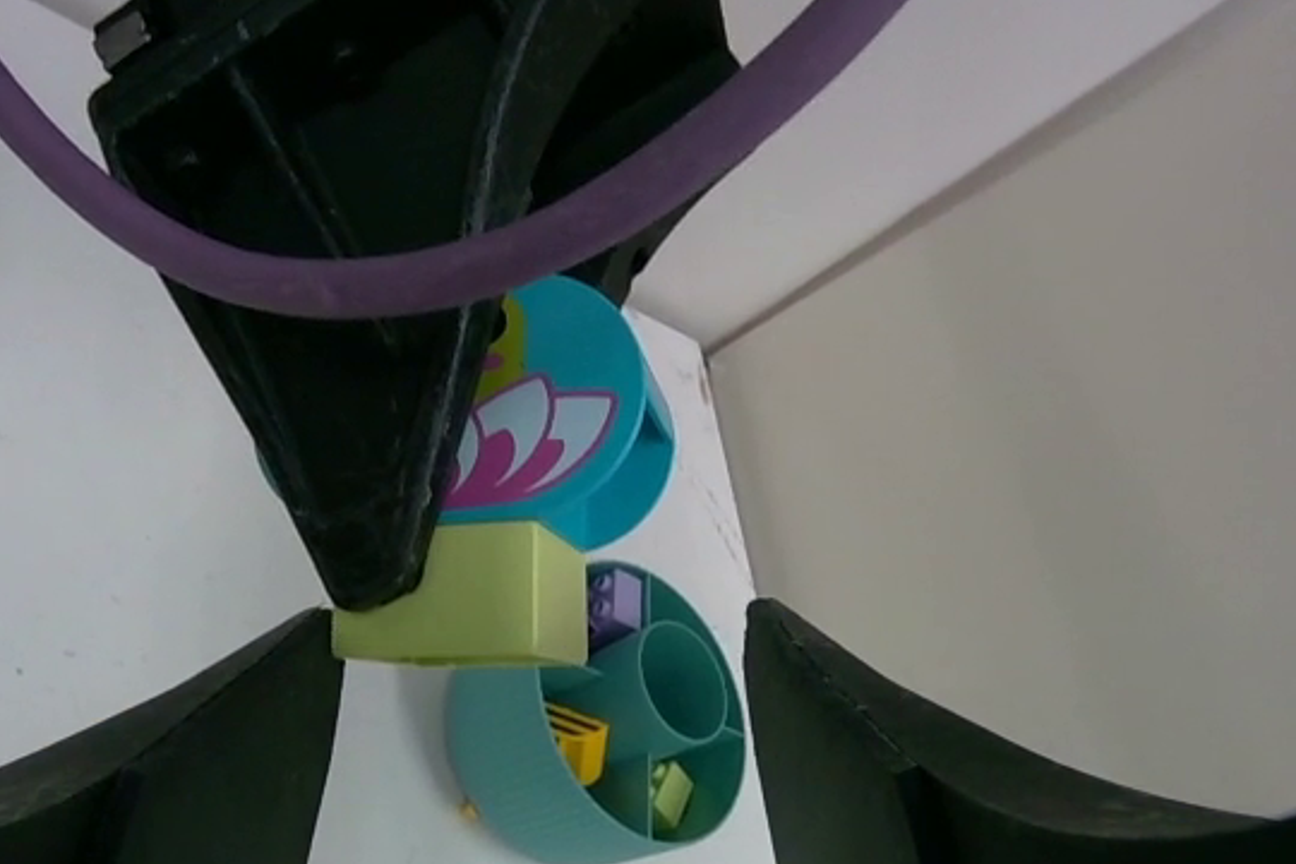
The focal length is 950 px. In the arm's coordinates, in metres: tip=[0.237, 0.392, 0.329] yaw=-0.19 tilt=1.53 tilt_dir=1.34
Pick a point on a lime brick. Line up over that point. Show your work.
Lime brick: pixel (466, 598)
Where the gripper would land: (542, 626)
Offset right in the image ≈ -0.017 m
Offset up in the image ≈ -0.003 m
Image right, in the arm's axes = (cos(yaw), sin(yaw)) = (cos(-0.19), sin(-0.19)) = (0.982, -0.189)
Image up, in the arm's axes = (-sin(yaw), cos(yaw)) = (0.189, 0.982)
Move = offset right * image right + offset up * image up = -0.017 * (0.982, -0.189) + (-0.003) * (0.189, 0.982) = (-0.017, 0.000) m
Goal = tip + move = (0.237, 0.392) + (-0.017, 0.000) = (0.220, 0.392) m
Length of the move = sqrt((-0.017)^2 + 0.000^2) = 0.017 m
Lined up already (within 0.02 m)? 0.017 < 0.02, so yes
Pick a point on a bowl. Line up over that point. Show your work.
Bowl: pixel (524, 781)
Where the gripper would land: (542, 626)
Offset right in the image ≈ 0.188 m
Offset up in the image ≈ 0.084 m (as if seen from straight overhead; perspective puts the point's pixel below the landing spot)
Image right, in the arm's axes = (cos(yaw), sin(yaw)) = (cos(-0.19), sin(-0.19)) = (0.982, -0.189)
Image up, in the arm's axes = (-sin(yaw), cos(yaw)) = (0.189, 0.982)
Move = offset right * image right + offset up * image up = 0.188 * (0.982, -0.189) + 0.084 * (0.189, 0.982) = (0.200, 0.047) m
Goal = tip + move = (0.237, 0.392) + (0.200, 0.047) = (0.437, 0.439) m
Length of the move = sqrt(0.200^2 + 0.047^2) = 0.205 m
Lined up already (within 0.02 m)? 0.205 >= 0.02, so no
